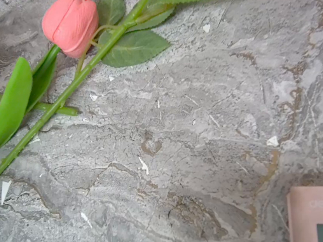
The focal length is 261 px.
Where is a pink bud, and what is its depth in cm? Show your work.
Pixel: (71, 21)
Edges: (55, 44), (93, 1)
Size in the image = sqrt((93 - 55)^2 + (44 - 1)^2) = 57 px
Real size ≈ 4.2 cm
Depth = focal length * real size / size in the image = 261 * 4.2 / 57 = 19.2 cm
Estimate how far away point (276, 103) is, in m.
0.159
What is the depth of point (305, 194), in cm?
13.0
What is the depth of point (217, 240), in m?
0.155
